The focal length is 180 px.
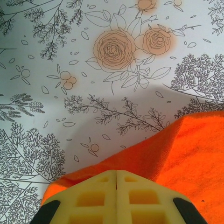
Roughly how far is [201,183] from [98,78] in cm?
13.6

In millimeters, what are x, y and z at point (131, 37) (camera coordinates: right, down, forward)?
(18, -71, 172)

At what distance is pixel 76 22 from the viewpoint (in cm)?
17.2

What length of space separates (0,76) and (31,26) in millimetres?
55

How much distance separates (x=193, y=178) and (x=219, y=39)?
0.440 ft

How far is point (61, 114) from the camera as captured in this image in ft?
0.55

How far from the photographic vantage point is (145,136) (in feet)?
0.55

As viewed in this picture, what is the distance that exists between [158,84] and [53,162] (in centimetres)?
12.1

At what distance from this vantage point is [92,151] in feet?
0.55

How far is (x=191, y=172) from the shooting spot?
0.17 m

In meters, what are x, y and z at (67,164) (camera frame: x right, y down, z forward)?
(-0.041, 0.048, 0.166)

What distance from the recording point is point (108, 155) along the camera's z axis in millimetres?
167

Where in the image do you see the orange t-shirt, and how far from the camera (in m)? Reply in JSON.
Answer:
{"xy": [204, 154], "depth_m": 0.166}

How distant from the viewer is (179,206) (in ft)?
0.19

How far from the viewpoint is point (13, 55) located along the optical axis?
170mm
